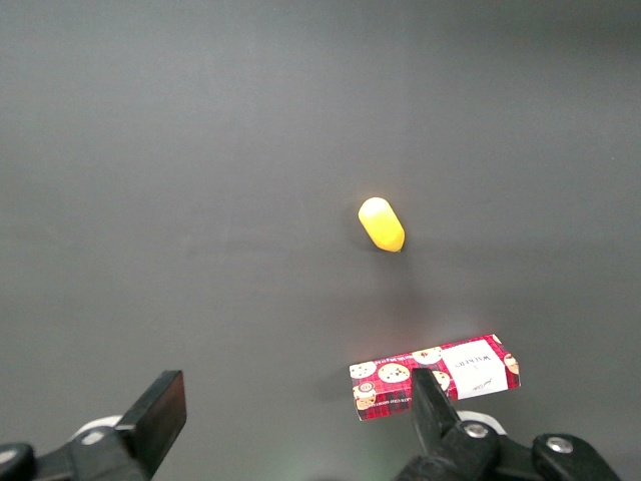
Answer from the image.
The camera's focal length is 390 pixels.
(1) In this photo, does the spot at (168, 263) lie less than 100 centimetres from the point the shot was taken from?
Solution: yes
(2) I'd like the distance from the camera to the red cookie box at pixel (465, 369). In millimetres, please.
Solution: 556
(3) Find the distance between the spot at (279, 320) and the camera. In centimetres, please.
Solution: 61.2
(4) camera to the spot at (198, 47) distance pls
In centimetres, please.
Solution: 52.1
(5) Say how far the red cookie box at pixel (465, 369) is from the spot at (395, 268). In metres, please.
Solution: 0.176
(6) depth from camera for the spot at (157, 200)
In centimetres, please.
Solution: 57.2
